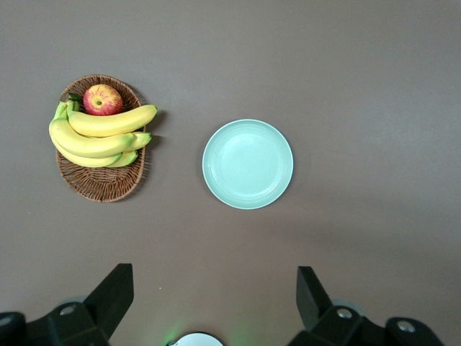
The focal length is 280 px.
Input: When packing a bag, which of the red-yellow apple seen at (101, 99) or the pale mint-green plate seen at (248, 164) is the bulkier item to fit in?
Output: the pale mint-green plate
Input: If the pale mint-green plate seen at (248, 164) and the red-yellow apple seen at (101, 99) were each laid flat in a case, which would need the shorter case, the pale mint-green plate seen at (248, 164) or the red-yellow apple seen at (101, 99)?
Output: the red-yellow apple
